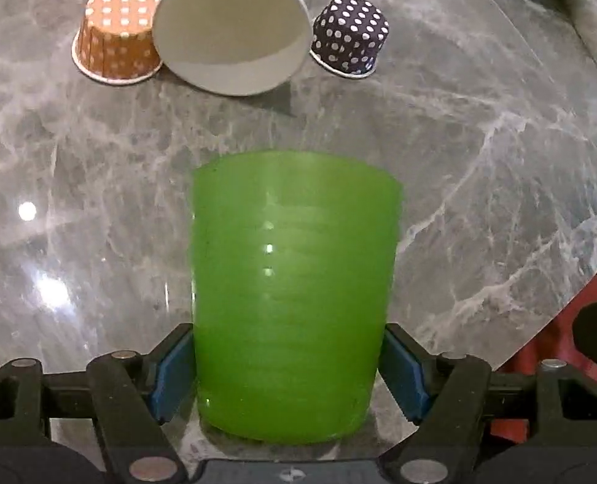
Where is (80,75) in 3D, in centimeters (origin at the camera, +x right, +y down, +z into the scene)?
(-10.2, -7.8, 18.8)

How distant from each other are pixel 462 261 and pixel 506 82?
0.18 m

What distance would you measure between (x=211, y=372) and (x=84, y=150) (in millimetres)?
111

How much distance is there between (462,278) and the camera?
0.23 m

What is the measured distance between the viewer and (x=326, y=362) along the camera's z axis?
125 mm

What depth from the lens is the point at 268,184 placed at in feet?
0.39

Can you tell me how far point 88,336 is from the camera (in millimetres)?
154

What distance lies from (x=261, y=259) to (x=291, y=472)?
6.7 cm

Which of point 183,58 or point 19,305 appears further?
point 183,58

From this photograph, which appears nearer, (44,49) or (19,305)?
(19,305)

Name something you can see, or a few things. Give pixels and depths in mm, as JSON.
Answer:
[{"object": "green plastic cup", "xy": [291, 303], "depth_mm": 121}, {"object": "white paper cup", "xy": [236, 12], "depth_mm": 174}]

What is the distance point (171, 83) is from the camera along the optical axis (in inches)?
8.08

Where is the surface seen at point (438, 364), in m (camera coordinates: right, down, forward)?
(0.037, 0.033, 0.115)

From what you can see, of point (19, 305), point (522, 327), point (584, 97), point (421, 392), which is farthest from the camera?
point (584, 97)

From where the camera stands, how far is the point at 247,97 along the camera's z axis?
0.720ft

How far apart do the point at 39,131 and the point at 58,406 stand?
0.433ft

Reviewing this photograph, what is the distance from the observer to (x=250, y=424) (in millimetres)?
128

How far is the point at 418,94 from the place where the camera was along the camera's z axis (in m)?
0.27
